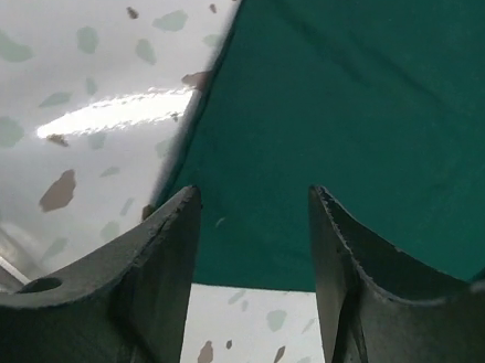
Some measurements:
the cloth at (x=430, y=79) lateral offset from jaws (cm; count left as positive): -13.0
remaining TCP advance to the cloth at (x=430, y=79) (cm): 17.1
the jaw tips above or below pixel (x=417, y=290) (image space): above
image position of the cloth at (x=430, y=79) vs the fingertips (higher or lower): higher
